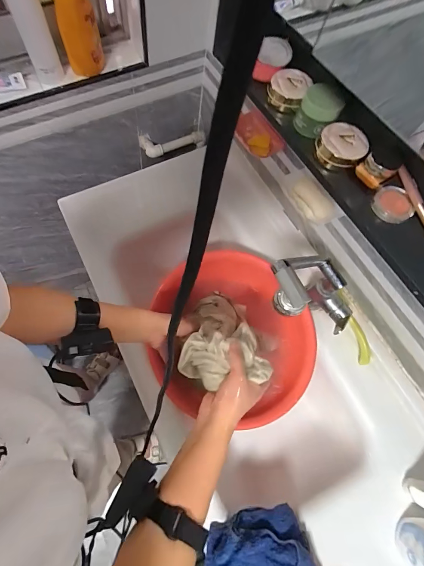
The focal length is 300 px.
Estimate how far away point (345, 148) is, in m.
0.46
